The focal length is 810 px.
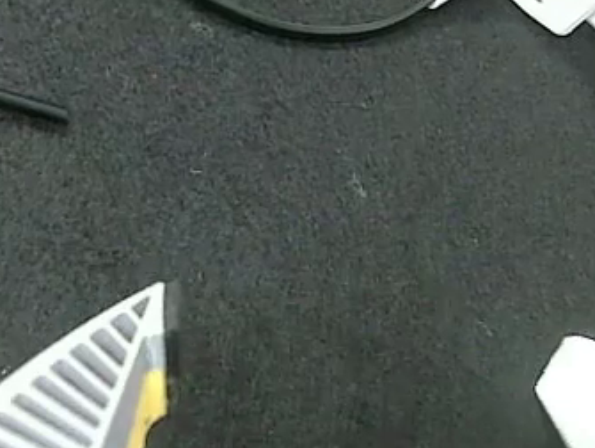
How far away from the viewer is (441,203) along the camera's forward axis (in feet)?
0.78

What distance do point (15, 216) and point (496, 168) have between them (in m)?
0.15

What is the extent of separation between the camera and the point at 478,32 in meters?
0.28

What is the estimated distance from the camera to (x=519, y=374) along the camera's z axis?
0.740 ft

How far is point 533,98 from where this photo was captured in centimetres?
27.5

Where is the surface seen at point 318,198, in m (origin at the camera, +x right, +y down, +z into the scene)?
(0.006, -0.007, 0.218)

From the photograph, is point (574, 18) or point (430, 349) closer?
point (430, 349)

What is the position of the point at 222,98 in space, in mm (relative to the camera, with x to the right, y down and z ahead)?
(-20, -34, 216)

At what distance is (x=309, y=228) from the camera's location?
0.21m

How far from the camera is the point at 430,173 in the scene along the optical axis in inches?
9.47

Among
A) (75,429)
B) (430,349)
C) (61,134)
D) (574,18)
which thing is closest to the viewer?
(75,429)

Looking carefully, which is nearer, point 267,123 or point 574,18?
point 267,123

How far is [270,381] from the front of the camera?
19.0cm

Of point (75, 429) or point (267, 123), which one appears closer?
point (75, 429)

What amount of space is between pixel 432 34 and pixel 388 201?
6.9 cm

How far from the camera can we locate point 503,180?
0.25 m

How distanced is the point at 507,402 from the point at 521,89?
0.11m

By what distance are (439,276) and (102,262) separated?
9.4 centimetres

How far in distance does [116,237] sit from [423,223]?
0.296ft

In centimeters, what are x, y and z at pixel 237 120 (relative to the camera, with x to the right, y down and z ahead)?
(-1.6, -2.8, 21.5)

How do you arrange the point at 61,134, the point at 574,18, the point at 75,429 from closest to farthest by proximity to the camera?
the point at 75,429 → the point at 61,134 → the point at 574,18

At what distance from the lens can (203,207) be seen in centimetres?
20.0

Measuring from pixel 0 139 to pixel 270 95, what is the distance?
0.08 meters
